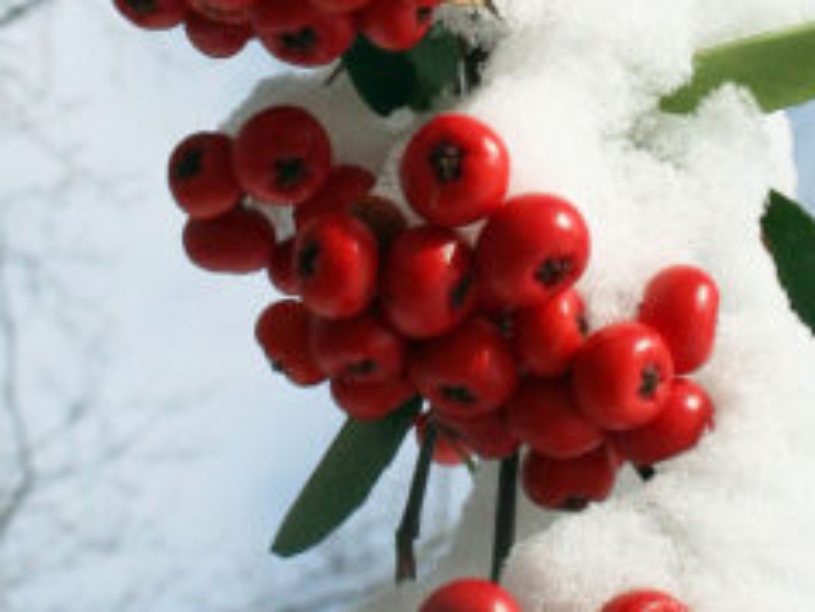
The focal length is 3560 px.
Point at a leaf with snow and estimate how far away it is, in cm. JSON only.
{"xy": [799, 56], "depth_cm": 27.7}
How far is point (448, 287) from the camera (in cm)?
26.4
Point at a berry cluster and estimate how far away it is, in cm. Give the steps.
Location: (452, 297)
Opposite edges: (177, 153), (699, 434)
Size in the image = sqrt((699 - 177)^2 + (434 - 153)^2) = 593 px
True size: about 4.4 cm
Depth = focal length * true size / size in the image = 3560 * 4.4 / 593 = 26.4 cm
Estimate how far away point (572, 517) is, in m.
0.27
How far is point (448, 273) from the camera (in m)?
0.26
